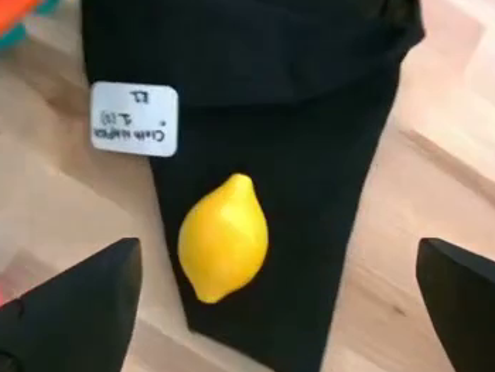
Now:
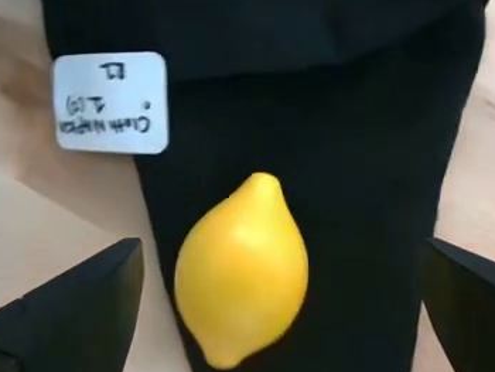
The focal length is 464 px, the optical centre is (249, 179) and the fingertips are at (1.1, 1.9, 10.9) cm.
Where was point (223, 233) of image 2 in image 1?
[213, 213]
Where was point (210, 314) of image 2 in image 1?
[201, 266]
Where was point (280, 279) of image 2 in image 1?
[250, 245]
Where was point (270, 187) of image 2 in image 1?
[246, 184]
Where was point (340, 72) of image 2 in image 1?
[296, 106]
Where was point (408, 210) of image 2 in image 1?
[337, 203]
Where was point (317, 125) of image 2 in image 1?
[279, 141]
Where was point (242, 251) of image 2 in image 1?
[225, 225]
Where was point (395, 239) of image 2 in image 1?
[328, 223]
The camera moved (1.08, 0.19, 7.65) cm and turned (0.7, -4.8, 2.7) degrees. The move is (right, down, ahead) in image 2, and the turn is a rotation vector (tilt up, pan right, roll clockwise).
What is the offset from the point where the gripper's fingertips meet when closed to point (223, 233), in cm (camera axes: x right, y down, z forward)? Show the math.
Same point in image 1: (213, 213)
Lens distortion: small
With the camera's turn undone = (213, 213) rotated by (-0.7, 4.8, -2.7) degrees = (254, 219)
Parallax in x = 254 − 223 = 31 px
Pixels from centre = 254 − 249 = 5 px
Depth = (focal length × move right − pixels from centre × move ahead) ÷ parallax = (464 × 1.08 − 5 × 7.65) ÷ 31 = (501.12 − 38.25) ÷ 31 = 462.87 ÷ 31 = 14.9 cm
Right of the camera = (x − centre x) × depth ÷ focal length = (223 − 249) × 14.9 ÷ 464 = -0.8 cm
Down from the camera = (y − centre y) × depth ÷ focal length = (233 − 179) × 14.9 ÷ 464 = 1.7 cm
Offset = (right, down, depth) − fingertips = (-0.8, 1.7, 14.9) − (1.1, 1.9, 10.9) = (-1.9, -0.2, 4.0) cm
Would closing now pinch that exact spot? no
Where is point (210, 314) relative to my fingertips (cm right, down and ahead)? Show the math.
Same point in image 1: (201, 266)
Lens distortion: small
With the camera's turn undone = (201, 266) rotated by (-0.7, 4.8, -2.7) degrees = (244, 273)
Parallax in y = 273 − 314 = -41 px
Pixels from centre = 273 − 179 = 94 px
Depth = (focal length × move down − pixels from centre × move ahead) ÷ parallax = (464 × 0.19 − 94 × 7.65) ÷ (-41) = (88.16 − 719.1) ÷ (-41) = -630.94 ÷ (-41) = 15.4 cm
Right of the camera = (x − centre x) × depth ÷ focal length = (210 − 249) × 15.4 ÷ 464 = -1.3 cm
Down from the camera = (y − centre y) × depth ÷ focal length = (314 − 179) × 15.4 ÷ 464 = 4.5 cm
Offset = (right, down, depth) − fingertips = (-1.3, 4.5, 15.4) − (1.1, 1.9, 10.9) = (-2.4, 2.6, 4.5) cm
Would closing now pinch that exact spot? no
